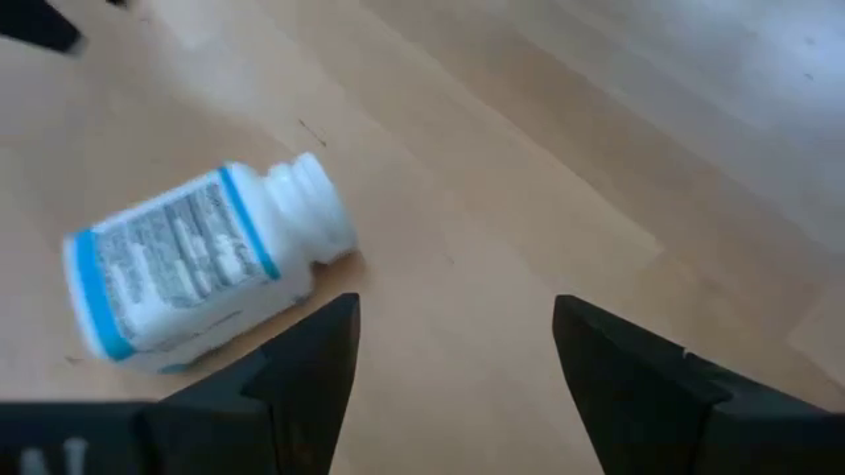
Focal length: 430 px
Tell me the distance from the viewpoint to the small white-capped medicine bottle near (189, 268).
0.13 m, roughly.
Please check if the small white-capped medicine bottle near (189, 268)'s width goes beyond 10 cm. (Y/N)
N
